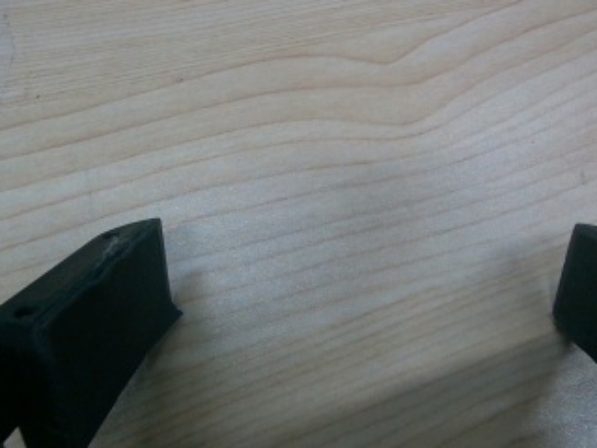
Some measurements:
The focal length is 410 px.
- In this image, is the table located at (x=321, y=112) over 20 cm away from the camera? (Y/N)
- N
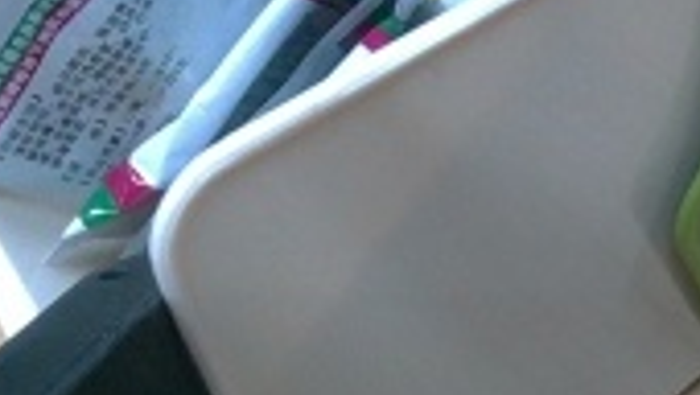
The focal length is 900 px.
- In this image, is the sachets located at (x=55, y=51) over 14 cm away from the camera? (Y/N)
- Y
